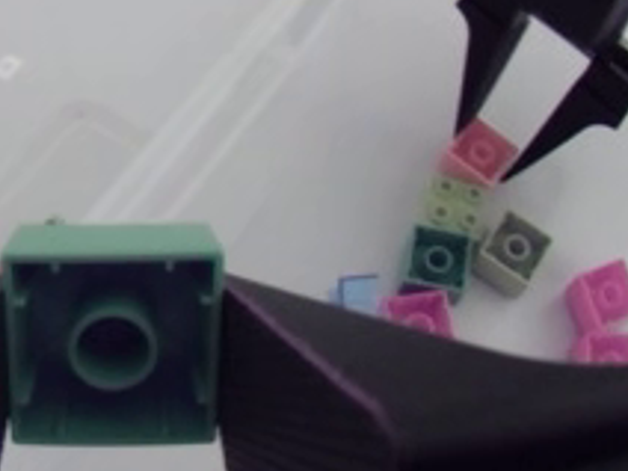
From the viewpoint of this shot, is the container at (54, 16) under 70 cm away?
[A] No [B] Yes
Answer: B
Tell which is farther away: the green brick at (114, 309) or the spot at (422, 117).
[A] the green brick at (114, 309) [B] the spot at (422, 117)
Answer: B
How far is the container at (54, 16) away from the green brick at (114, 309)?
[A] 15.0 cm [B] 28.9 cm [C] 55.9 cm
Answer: B
